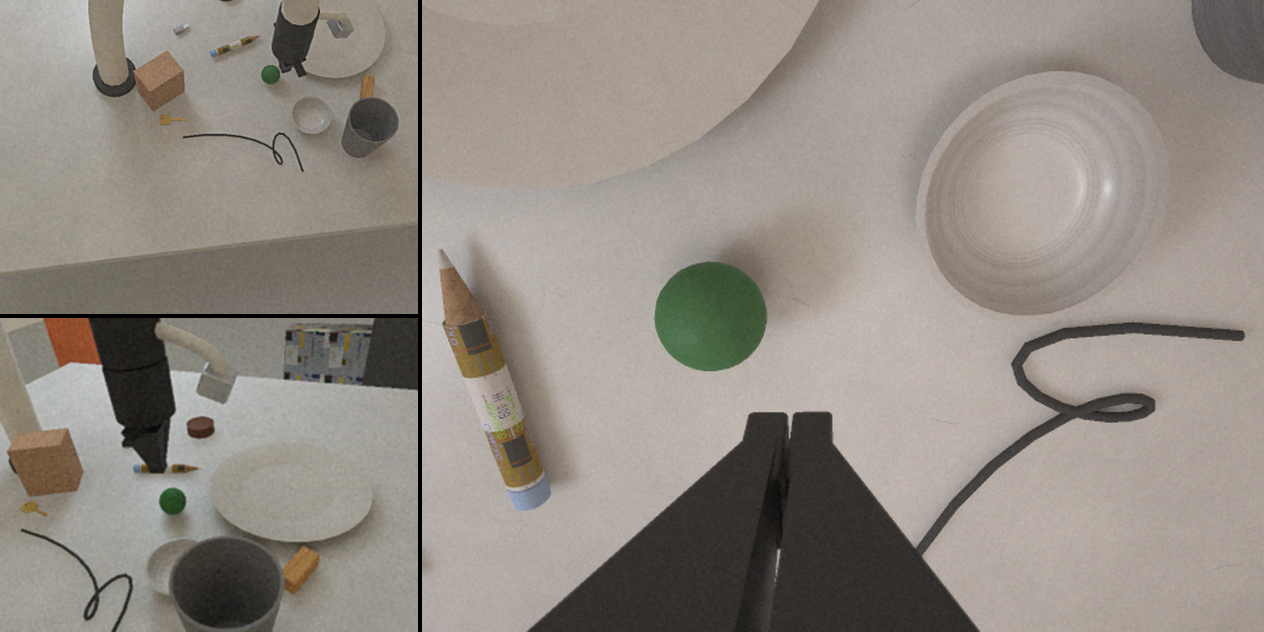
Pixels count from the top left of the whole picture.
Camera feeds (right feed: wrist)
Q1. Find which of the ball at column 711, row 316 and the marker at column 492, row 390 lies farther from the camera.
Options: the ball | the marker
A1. the marker

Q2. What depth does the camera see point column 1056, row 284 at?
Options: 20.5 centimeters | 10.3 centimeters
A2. 20.5 centimeters

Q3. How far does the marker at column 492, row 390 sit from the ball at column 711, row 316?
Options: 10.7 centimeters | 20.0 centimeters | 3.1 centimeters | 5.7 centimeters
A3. 10.7 centimeters

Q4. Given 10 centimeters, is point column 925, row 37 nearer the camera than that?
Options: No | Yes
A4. No

